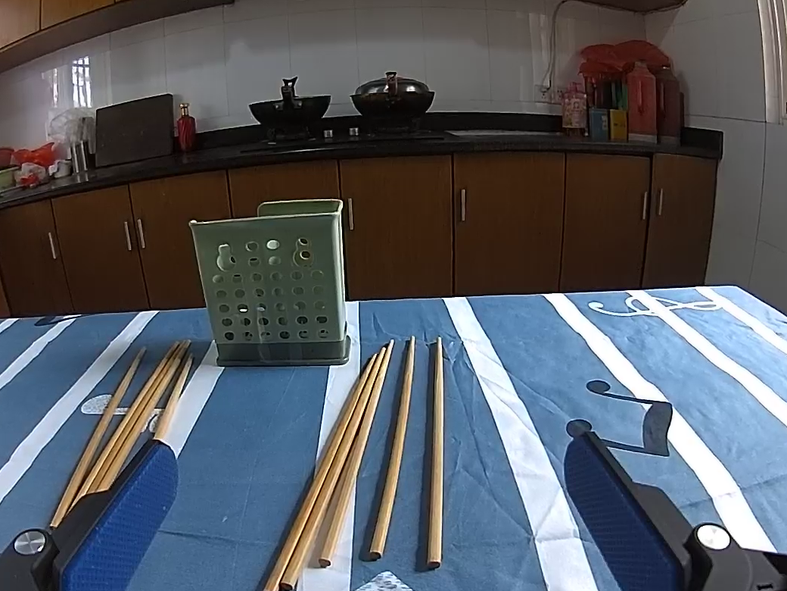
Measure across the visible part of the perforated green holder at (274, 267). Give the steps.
True span ≈ 13.2 cm
Edge pixels: (202, 288), (344, 280)
Span in the image = √((344 − 202)² + (288 − 280)²) = 142 px
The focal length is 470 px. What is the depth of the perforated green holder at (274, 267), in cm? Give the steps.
Distance from the camera = focal length × true span / span in the image = 470 × 13.2 / 142 = 43.7 cm
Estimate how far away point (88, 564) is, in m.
0.063
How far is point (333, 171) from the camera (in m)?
1.515
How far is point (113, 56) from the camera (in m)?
1.802
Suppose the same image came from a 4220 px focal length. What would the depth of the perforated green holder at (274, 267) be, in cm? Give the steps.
Distance from the camera = focal length × true span / span in the image = 4220 × 13.2 / 142 = 392.3 cm
